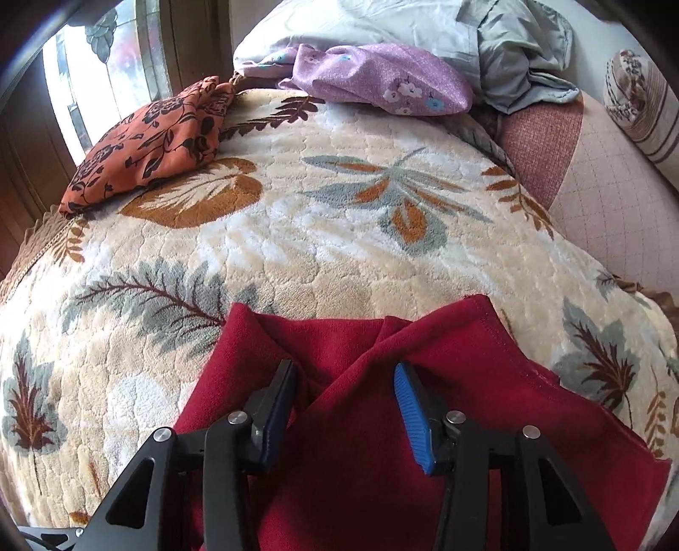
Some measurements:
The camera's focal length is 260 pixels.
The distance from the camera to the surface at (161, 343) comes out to 13.3 cm.
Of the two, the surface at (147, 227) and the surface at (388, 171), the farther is the surface at (388, 171).
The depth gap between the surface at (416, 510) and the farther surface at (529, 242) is 11.2 cm.
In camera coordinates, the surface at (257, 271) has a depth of 15.8 cm.
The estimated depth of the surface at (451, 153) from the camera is 23.8 cm.
